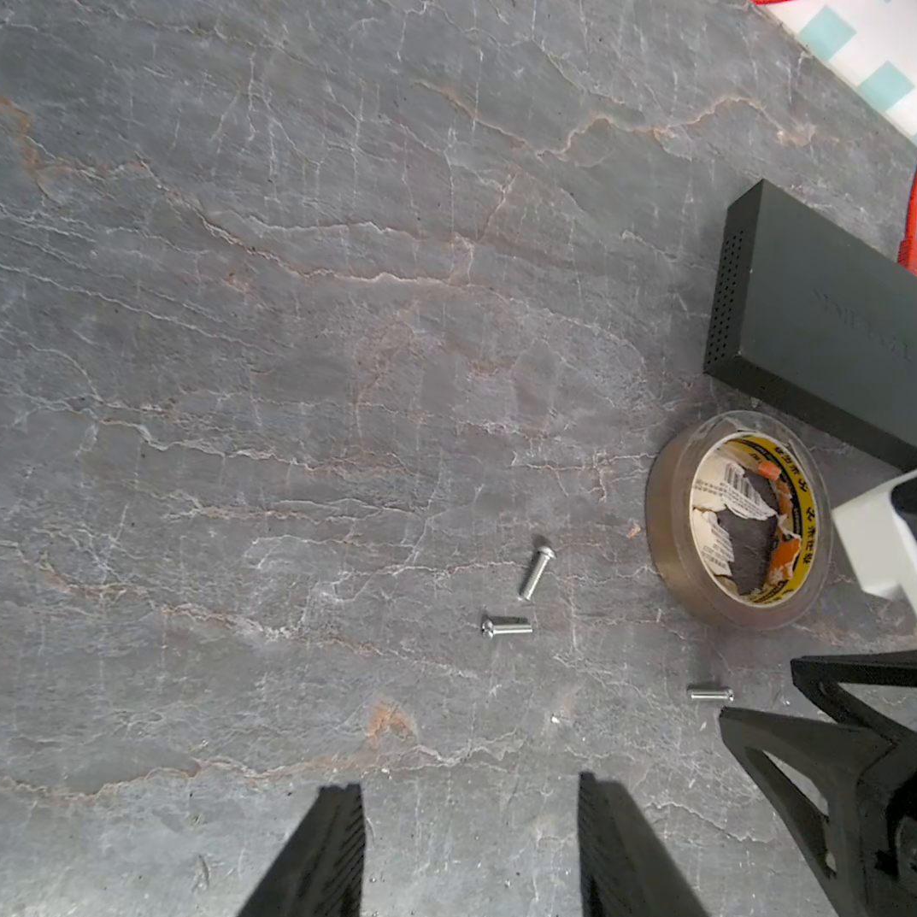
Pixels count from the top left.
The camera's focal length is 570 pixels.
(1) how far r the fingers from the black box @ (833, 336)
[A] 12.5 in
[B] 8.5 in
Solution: [A]
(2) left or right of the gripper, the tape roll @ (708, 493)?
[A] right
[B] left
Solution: [A]
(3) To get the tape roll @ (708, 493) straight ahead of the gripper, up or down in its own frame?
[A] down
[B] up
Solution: [A]
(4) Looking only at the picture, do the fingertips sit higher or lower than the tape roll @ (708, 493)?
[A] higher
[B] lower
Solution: [B]
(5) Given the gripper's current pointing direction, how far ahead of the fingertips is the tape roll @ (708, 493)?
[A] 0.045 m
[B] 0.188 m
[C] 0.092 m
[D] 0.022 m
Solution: [B]
